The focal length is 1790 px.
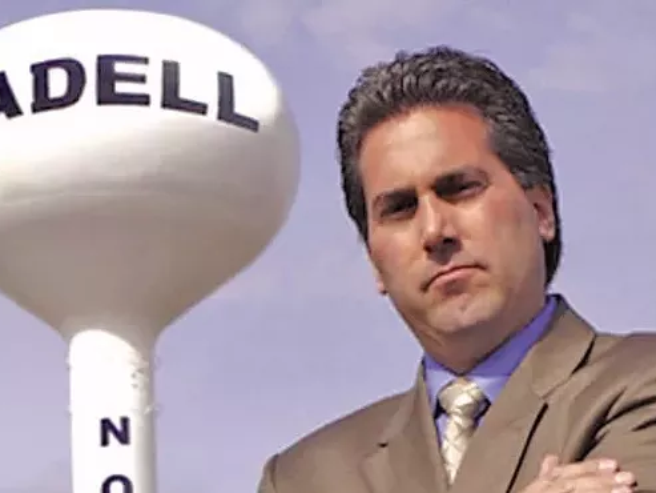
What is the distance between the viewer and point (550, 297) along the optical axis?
3024 millimetres

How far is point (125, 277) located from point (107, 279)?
0.18 m

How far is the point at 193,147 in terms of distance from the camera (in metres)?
15.9

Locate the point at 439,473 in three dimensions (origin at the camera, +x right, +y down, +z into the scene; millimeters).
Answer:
(179, 363, 2862)

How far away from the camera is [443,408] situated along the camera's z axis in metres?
2.94

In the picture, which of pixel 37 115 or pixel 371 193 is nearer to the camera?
pixel 371 193

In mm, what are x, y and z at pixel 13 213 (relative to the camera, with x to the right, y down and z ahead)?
(-2793, -290, 15946)

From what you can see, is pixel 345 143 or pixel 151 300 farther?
pixel 151 300

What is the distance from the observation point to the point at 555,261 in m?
3.10

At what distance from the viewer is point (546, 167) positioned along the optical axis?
302 cm

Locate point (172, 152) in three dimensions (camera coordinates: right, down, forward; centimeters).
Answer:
(-138, -83, 1582)

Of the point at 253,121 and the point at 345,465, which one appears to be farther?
the point at 253,121

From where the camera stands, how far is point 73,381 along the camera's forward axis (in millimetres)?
17256

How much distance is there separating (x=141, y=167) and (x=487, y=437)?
43.5 feet

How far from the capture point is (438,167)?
2.84 metres

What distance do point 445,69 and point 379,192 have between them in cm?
23

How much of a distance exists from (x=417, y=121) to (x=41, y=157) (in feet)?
43.1

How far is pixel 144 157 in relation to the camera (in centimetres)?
1587

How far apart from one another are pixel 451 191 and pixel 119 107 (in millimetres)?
13052

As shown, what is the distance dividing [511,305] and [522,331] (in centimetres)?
8

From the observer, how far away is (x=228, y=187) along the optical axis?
16149 mm
